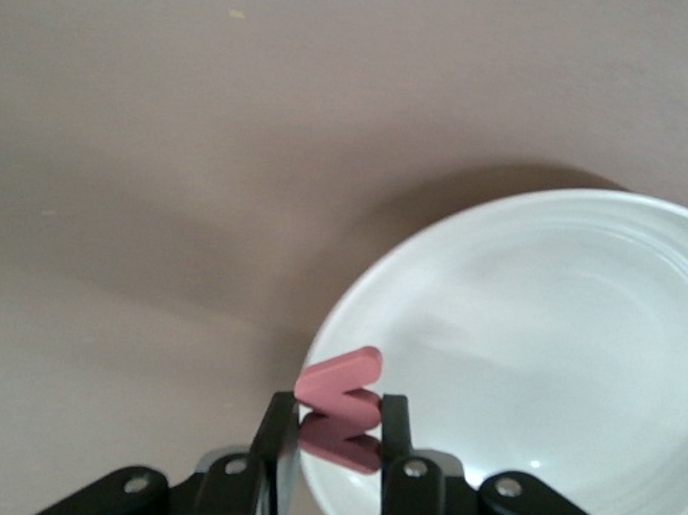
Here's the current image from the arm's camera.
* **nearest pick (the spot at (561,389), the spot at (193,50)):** The spot at (193,50).
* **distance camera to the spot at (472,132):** 194 millimeters.
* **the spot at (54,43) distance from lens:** 188 millimeters.
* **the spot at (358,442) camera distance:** 152 millimeters.
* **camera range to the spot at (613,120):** 190 millimeters.
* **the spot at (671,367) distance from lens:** 226 millimeters.
